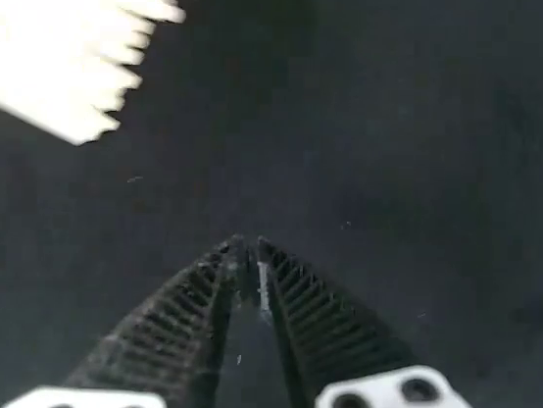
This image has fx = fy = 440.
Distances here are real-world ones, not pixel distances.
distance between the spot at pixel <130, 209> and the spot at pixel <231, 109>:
6 cm
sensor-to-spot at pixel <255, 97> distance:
18 cm
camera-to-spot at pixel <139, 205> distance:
19 cm
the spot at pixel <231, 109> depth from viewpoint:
18 cm
